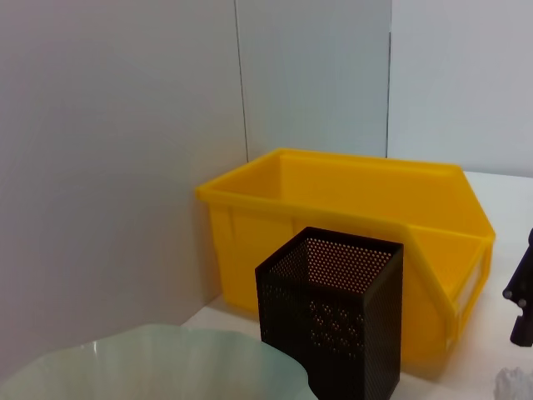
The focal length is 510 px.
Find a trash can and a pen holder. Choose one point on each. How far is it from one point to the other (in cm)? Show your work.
Trash can: at (358, 217), depth ≈ 35.0 cm
Pen holder: at (329, 316), depth ≈ 29.3 cm
Difference across the image ≈ 6.2 cm
Depth difference = 35.0 − 29.3 = 5.7 cm
Straight-line distance = √(difference across the image² + depth difference²) = √(6.2² + 5.7²) = 8.4 cm
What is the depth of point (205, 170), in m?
0.452
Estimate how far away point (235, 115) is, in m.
0.479
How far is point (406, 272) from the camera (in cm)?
34.5
